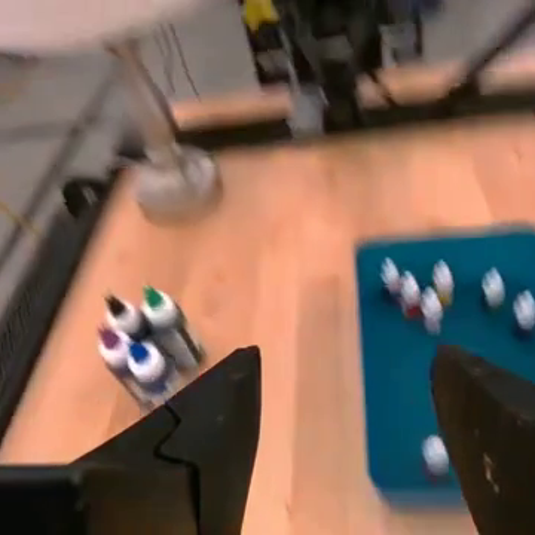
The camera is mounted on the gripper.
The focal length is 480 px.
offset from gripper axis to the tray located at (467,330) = right 6.2 in / down 6.4 in
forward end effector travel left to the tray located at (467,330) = 13.1 in
